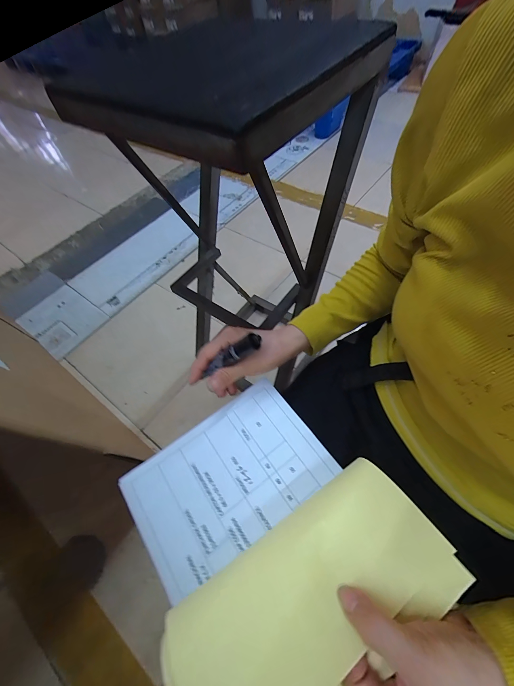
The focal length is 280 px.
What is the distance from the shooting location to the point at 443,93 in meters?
0.17

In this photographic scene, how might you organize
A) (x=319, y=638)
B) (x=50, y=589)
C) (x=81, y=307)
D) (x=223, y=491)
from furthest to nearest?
(x=81, y=307)
(x=50, y=589)
(x=223, y=491)
(x=319, y=638)

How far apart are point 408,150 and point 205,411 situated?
2.461 feet

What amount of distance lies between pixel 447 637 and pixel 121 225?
1.62m

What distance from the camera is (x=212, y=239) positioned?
633 mm

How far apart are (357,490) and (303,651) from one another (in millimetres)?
115

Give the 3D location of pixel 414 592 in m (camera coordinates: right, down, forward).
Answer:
(0.116, 0.184, 0.209)

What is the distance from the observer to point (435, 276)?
19.8 centimetres

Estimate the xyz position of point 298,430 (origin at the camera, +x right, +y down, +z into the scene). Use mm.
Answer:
(50, 106, 342)

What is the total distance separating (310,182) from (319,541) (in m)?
1.33

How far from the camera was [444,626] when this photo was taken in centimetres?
19.3

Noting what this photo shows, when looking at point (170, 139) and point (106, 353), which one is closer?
point (170, 139)

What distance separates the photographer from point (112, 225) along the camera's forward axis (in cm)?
137.9

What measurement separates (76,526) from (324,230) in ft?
2.73

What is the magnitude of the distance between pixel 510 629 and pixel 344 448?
0.610 ft

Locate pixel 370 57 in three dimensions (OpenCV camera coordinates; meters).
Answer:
(0.126, -0.317, 0.313)

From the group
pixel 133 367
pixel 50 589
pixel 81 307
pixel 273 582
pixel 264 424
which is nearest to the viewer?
pixel 273 582

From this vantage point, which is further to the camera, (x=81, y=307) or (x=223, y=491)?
(x=81, y=307)

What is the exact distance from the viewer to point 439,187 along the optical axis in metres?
0.18

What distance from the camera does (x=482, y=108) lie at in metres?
0.16

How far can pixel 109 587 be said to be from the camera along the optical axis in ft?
1.96

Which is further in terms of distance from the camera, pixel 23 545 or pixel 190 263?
pixel 190 263

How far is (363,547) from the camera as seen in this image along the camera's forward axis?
0.22 meters
